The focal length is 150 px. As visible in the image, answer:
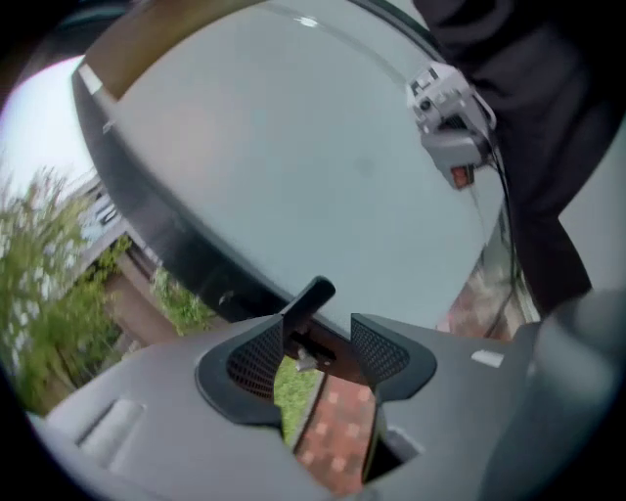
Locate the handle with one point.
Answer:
(310,296)

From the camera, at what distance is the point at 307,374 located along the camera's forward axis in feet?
4.225

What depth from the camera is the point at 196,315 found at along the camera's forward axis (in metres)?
1.932

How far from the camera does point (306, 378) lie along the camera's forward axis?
1254 mm

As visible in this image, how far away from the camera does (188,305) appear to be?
74.99 inches
